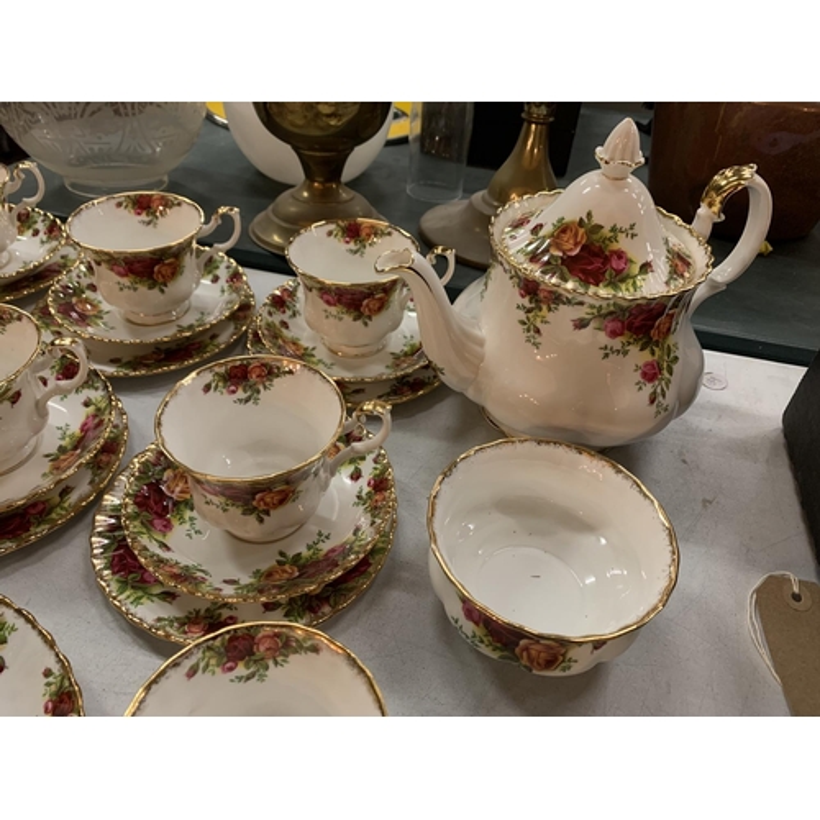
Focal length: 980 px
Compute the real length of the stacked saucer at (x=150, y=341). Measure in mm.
Approx. 144 millimetres.

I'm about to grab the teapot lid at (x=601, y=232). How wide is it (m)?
Approx. 0.099 metres.

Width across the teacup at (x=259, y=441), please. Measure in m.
Approx. 0.101 metres.

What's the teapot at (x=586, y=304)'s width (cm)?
Approx. 20.1 centimetres.

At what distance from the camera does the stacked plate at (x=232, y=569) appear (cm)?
Approx. 50.4 centimetres.

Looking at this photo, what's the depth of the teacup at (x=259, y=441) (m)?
Approx. 0.556 metres.

